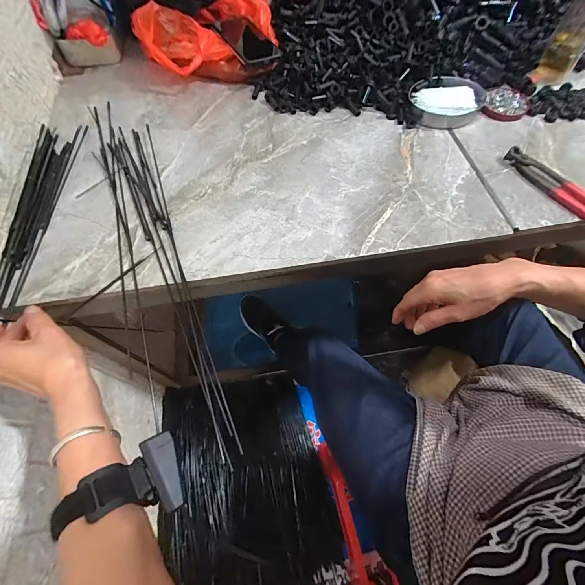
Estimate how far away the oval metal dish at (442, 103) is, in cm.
55.7
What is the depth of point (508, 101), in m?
0.55
